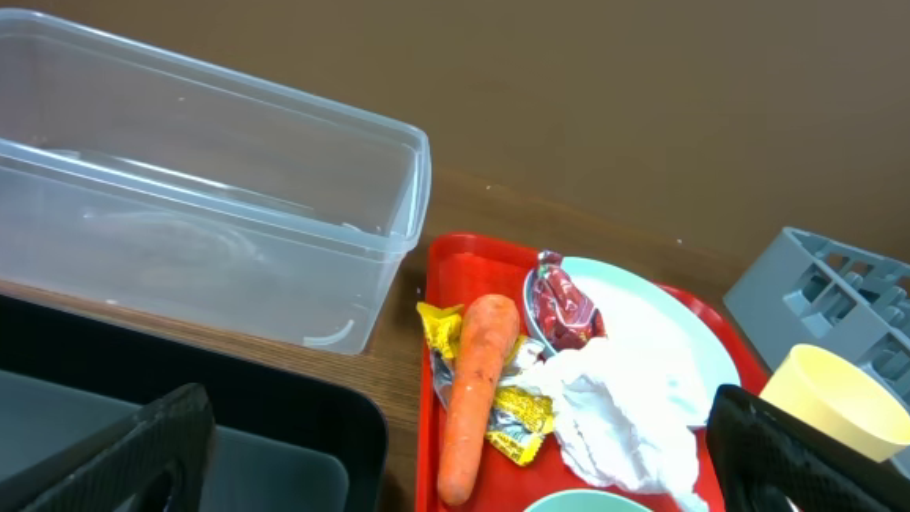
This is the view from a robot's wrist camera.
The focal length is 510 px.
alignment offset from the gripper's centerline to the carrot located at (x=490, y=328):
right 1.7 cm / down 13.1 cm
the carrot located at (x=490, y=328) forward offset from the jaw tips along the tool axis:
20.0 cm
